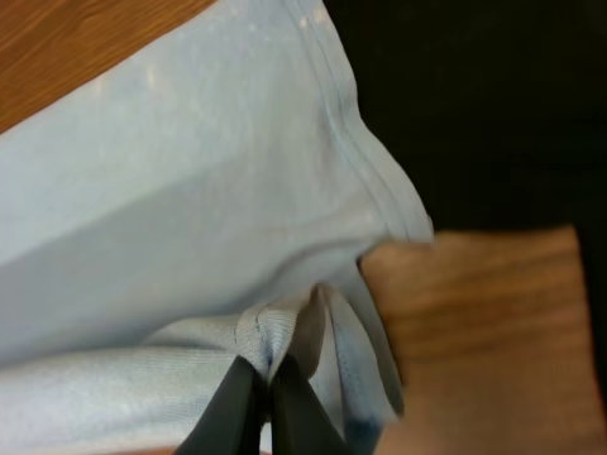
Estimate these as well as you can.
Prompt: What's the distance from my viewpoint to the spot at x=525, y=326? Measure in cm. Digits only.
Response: 17.1

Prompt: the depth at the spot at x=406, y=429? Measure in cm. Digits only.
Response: 18.2

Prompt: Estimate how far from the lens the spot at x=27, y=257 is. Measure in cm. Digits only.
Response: 23.7

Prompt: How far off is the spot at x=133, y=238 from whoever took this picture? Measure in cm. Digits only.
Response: 21.8

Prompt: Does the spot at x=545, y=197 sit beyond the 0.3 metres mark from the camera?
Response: Nope

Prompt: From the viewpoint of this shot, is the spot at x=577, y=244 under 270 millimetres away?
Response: Yep

